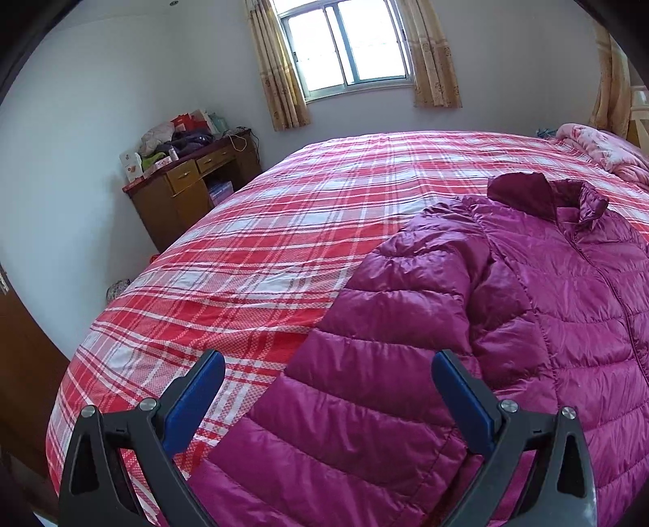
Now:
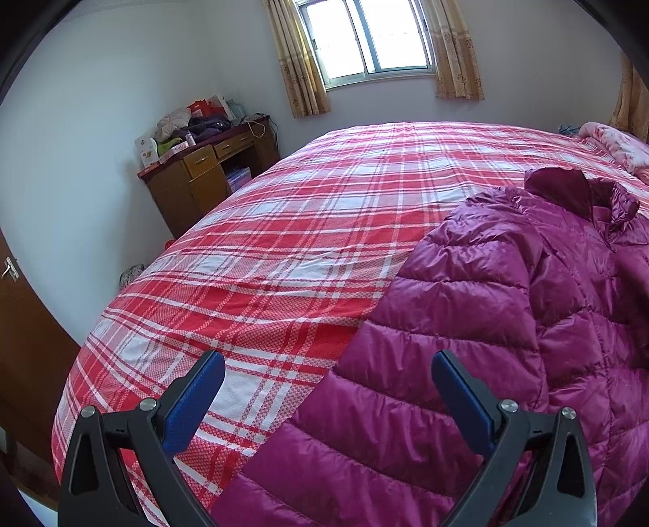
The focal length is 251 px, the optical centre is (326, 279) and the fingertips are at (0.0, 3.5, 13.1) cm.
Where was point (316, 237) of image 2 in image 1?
[282, 252]
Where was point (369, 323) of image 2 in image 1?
[316, 330]
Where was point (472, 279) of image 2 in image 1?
[409, 288]
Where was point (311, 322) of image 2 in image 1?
[269, 331]
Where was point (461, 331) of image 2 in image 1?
[392, 336]
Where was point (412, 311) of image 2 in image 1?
[353, 319]
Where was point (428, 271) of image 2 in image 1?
[371, 282]
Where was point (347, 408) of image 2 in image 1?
[292, 404]
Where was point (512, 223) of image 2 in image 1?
[459, 232]
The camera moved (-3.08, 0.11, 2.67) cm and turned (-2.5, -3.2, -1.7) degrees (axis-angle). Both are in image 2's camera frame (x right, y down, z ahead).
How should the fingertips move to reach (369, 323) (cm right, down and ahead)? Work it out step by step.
Same point in image 1: (316, 330)
Lens distortion: small
Without the rotation = (316, 330) rotated by (2.5, 3.2, 1.7) degrees = (329, 319)
Parallax in x = 329 - 369 = -40 px
Pixels from centre = 329 - 326 = 3 px
Depth = (focal length × move right - pixels from centre × move ahead) / parallax = (251 × (-3.08) - 3 × 2.67) / (-40) = (-773.08 - 8.01) / (-40) = -781.09 / (-40) = 19.5 cm
Right of the camera = (x - centre x) × depth / focal length = (369 - 326) × 19.5 / 251 = 3.3 cm
Down from the camera = (y - centre y) × depth / focal length = (323 - 279) × 19.5 / 251 = 3.4 cm
From the fingertips = (right, down, depth) - fingertips = (3.3, 3.4, 19.5) - (0.0, 3.5, 13.1) = (3.3, -0.1, 6.4) cm
Is that point where the fingertips would close? no
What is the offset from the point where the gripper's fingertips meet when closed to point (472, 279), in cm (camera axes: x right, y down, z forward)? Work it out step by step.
Same point in image 1: (409, 288)
Lens distortion: too large to triangulate
Depth ≈ 16.2 cm
Right of the camera ≈ 10.8 cm
Down from the camera ≈ 0.0 cm
From the fingertips = (right, down, depth) - fingertips = (10.8, 0.0, 16.2) - (0.0, 3.5, 13.1) = (10.8, -3.5, 3.1) cm
Is that point where the fingertips would close? no
